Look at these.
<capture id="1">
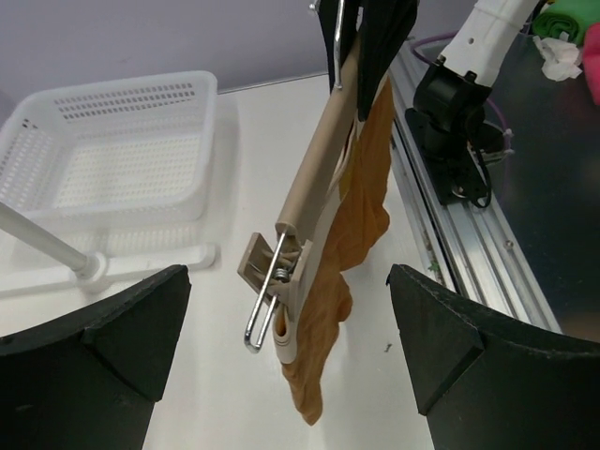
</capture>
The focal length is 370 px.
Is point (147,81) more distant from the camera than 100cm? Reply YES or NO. NO
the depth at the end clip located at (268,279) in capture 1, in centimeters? 16.1cm
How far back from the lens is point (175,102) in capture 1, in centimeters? 63.1cm
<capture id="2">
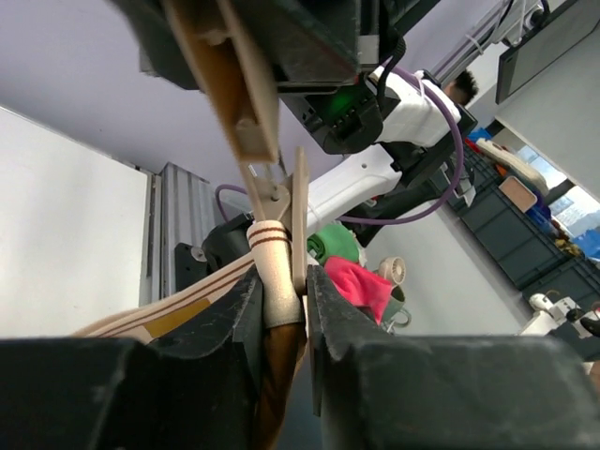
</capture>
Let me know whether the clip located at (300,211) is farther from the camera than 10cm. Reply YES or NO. YES
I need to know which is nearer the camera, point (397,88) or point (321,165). Point (397,88)
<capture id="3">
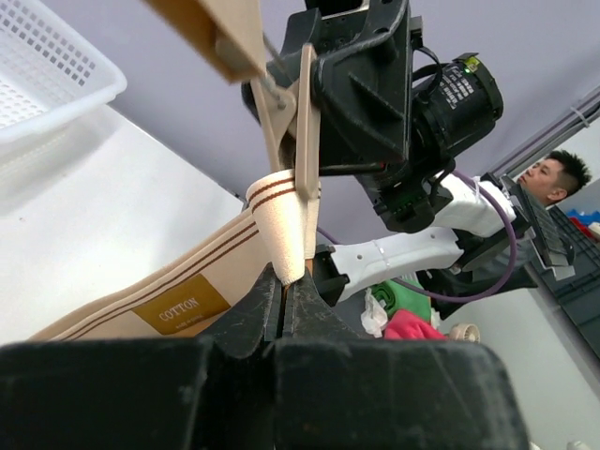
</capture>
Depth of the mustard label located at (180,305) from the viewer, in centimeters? 17.2cm
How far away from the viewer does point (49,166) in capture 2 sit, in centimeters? 48.3cm
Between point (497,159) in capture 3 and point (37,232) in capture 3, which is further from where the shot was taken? Point (497,159) in capture 3
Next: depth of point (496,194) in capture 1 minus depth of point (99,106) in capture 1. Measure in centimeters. -10.9cm
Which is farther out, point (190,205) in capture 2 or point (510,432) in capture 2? Point (190,205) in capture 2
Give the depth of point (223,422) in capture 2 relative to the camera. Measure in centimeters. 6.6cm
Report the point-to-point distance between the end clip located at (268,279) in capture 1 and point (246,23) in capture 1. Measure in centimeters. 64.9cm
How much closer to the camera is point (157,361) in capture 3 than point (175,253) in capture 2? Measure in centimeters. 49.5cm
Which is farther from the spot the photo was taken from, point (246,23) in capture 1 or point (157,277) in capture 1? Point (246,23) in capture 1
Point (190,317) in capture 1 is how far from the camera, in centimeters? 49.0cm
